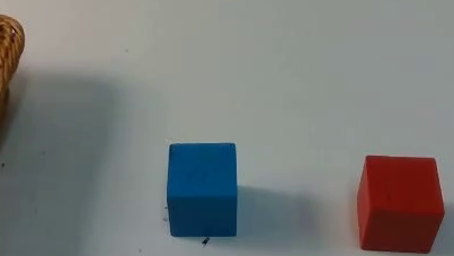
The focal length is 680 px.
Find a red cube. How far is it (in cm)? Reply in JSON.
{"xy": [400, 203], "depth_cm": 46.2}
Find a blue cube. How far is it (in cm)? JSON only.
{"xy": [202, 188], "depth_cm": 46.9}
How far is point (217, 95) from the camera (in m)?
0.600
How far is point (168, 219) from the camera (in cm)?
51.6
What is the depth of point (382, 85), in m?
0.603
